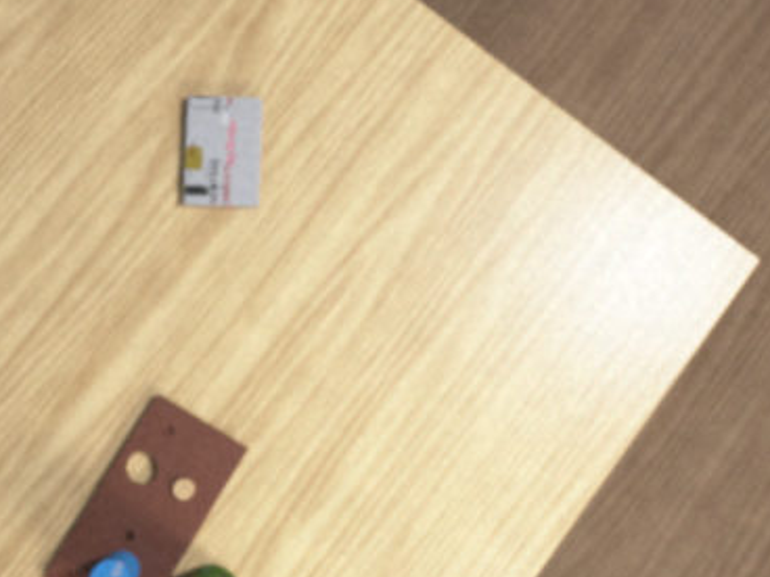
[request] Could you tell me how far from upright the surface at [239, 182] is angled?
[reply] 90 deg.
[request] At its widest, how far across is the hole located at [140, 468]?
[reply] 3 cm.
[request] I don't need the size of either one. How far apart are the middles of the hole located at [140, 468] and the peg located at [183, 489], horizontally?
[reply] 4 cm.
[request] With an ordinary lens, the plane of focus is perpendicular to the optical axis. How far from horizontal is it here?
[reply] 5 deg.
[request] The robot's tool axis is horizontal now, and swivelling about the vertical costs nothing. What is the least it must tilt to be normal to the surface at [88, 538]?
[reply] 90 deg.
